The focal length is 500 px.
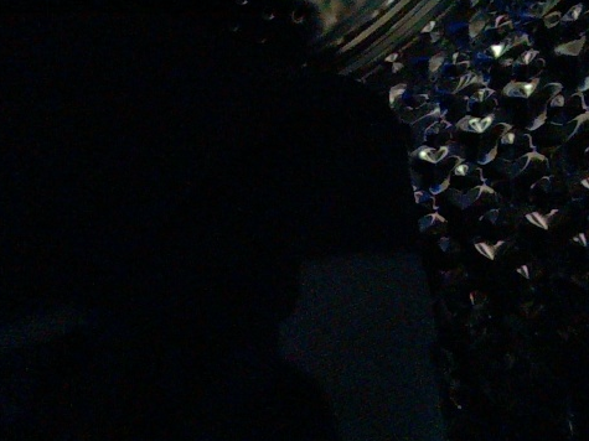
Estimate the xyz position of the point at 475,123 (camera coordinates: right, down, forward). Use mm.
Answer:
(105, -56, 288)

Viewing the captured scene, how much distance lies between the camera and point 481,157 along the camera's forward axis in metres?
0.279

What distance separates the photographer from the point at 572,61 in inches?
10.27

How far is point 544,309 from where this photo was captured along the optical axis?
241 millimetres

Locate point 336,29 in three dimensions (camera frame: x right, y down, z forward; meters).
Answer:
(0.030, -0.136, 0.359)

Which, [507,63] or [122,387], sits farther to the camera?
[507,63]

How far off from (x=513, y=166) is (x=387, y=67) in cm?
12.2

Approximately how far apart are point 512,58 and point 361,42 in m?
0.115

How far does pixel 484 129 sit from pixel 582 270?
96 mm

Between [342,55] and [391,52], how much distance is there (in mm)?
37

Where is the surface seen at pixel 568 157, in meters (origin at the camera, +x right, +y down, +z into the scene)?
(0.141, -0.032, 0.251)

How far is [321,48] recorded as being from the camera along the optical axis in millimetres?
365

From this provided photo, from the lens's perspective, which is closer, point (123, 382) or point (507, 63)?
point (123, 382)

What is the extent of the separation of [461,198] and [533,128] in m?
0.053

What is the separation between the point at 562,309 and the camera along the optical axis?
0.237 metres

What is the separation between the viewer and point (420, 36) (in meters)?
0.336

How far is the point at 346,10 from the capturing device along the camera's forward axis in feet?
1.159

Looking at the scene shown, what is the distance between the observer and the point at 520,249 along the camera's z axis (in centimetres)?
25.4

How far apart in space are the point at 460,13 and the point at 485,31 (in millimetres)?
27

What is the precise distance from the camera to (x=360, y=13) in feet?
1.167
